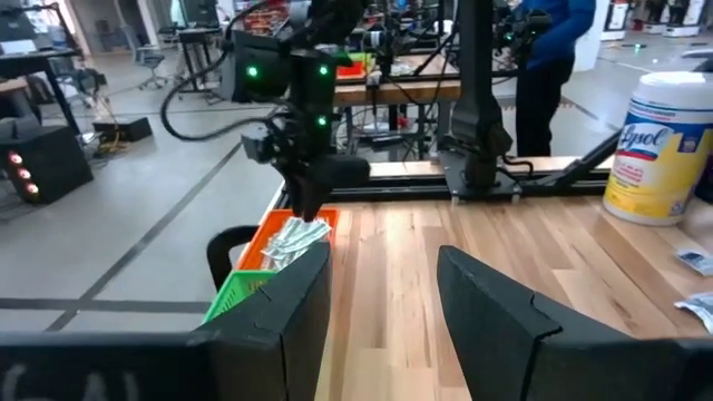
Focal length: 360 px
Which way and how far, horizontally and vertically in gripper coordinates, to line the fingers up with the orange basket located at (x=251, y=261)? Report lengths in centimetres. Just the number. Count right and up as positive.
-15, -18
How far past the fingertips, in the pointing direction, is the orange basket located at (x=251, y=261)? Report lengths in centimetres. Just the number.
32
